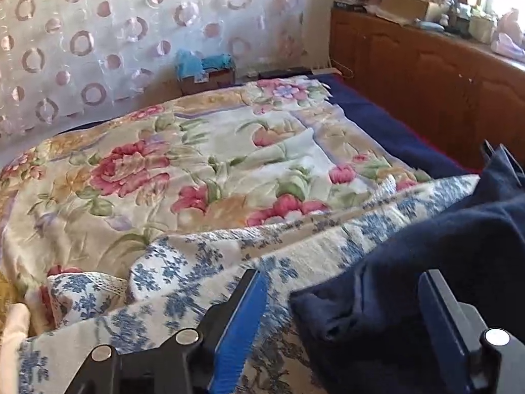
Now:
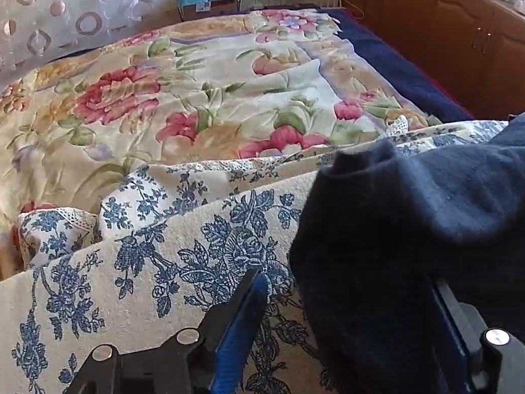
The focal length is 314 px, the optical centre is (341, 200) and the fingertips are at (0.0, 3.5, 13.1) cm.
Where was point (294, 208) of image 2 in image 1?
[290, 269]
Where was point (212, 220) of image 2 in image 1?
[233, 279]
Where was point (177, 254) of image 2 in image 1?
[209, 304]
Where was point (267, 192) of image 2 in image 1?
[270, 258]
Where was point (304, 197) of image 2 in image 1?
[299, 260]
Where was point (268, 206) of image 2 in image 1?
[271, 268]
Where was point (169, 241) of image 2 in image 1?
[203, 295]
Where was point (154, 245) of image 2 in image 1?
[193, 298]
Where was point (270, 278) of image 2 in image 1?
[275, 317]
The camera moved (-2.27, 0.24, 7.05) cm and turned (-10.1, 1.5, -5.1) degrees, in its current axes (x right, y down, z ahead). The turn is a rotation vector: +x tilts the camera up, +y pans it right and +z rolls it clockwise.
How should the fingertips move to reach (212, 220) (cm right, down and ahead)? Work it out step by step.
In image 1: (233, 279)
Lens distortion: too large to triangulate
Depth by eye ≈ 15.9 cm
Right of the camera ≈ -6.9 cm
Down from the camera ≈ 1.1 cm
From the fingertips = (right, down, depth) - fingertips = (-6.9, 1.1, 15.9) - (0.0, 3.5, 13.1) = (-6.9, -2.4, 2.8) cm
Is that point where the fingertips would close? no
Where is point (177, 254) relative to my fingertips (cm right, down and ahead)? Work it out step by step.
In image 1: (209, 304)
Lens distortion: noticeable, but triangulation still works here
With the camera's turn undone = (209, 304) rotated by (10.1, -1.5, 5.1) degrees = (198, 234)
Shift in x = 198 - 177 = 21 px
Pixels from centre = 198 - 341 = -143 px
Depth = (focal length × move right - pixels from centre × move ahead) / shift = (314 × (-2.27) - (-143) × 7.05) / 21 = (-712.78 - (-1008.15)) / 21 = 295.37 / 21 = 14.1 cm
Right of the camera ≈ -8.3 cm
Down from the camera ≈ 2.7 cm
From the fingertips = (right, down, depth) - fingertips = (-8.3, 2.7, 14.1) - (0.0, 3.5, 13.1) = (-8.3, -0.8, 1.0) cm
Is that point where the fingertips would close? no
